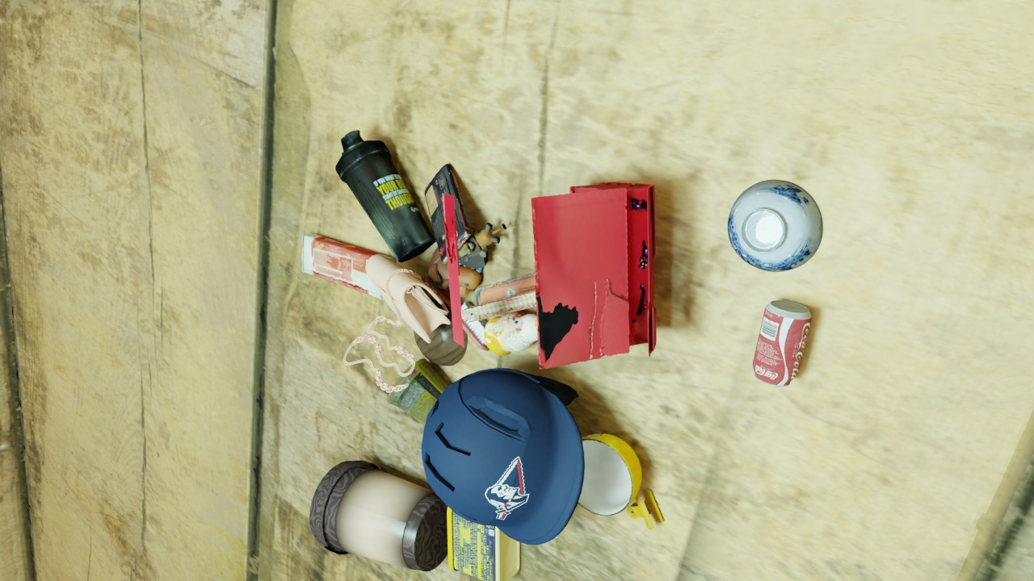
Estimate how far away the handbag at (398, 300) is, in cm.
119.1
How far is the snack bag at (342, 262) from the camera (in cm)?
137.1
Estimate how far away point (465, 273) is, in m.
1.171
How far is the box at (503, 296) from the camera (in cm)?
113.1
